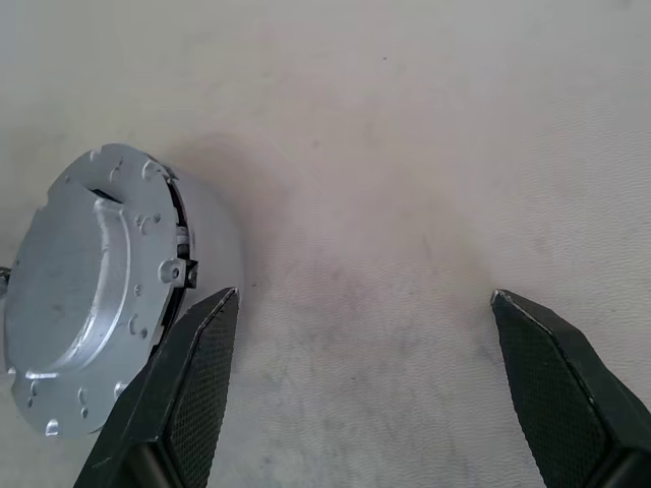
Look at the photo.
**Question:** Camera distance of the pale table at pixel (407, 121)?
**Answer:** 12.8 centimetres

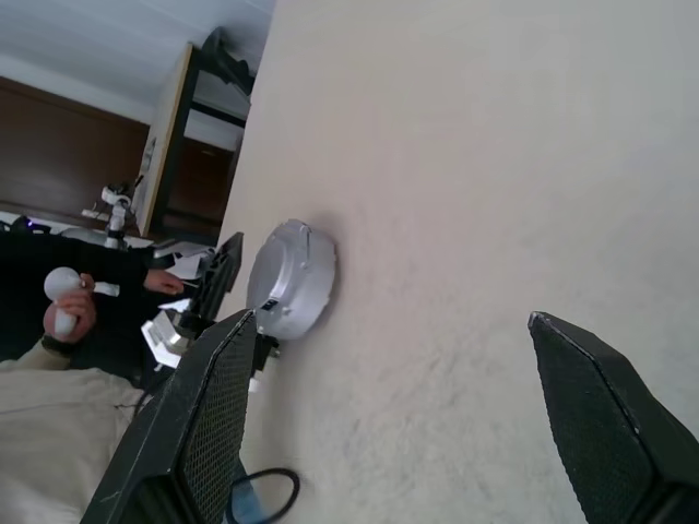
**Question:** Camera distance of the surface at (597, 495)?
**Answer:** 7.5 centimetres

